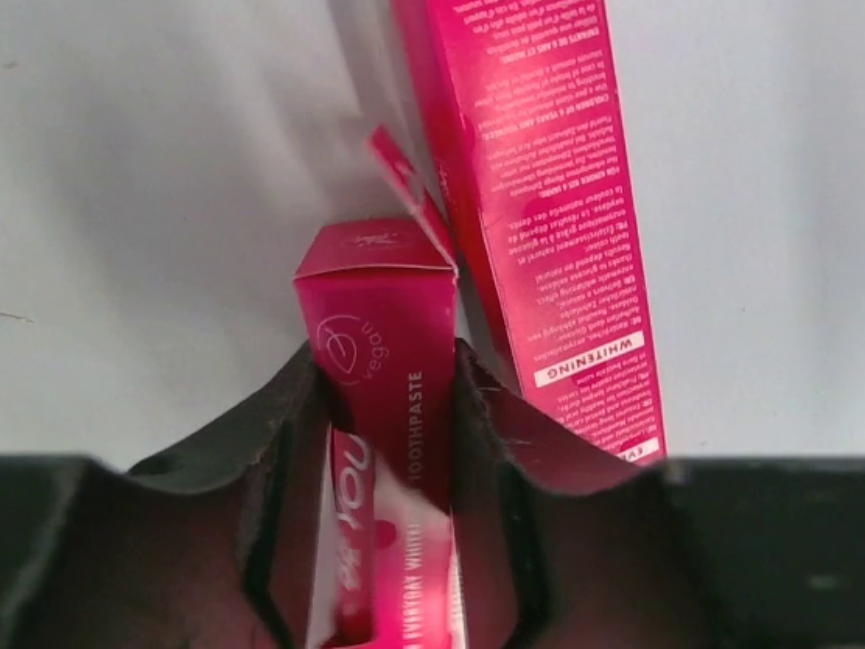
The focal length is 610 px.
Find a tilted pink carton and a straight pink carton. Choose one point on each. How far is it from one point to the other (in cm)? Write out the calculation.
Tilted pink carton: pixel (375, 307), depth ≈ 11.5 cm
Straight pink carton: pixel (545, 182), depth ≈ 11.8 cm
Difference across the image ≈ 4.1 cm
Depth difference = 11.8 − 11.5 = 0.3 cm
Straight-line distance = √(difference across the image² + depth difference²) = √(4.1² + 0.3²) = 4.1 cm
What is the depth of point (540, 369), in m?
0.13
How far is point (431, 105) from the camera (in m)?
0.12
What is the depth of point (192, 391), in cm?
15.4
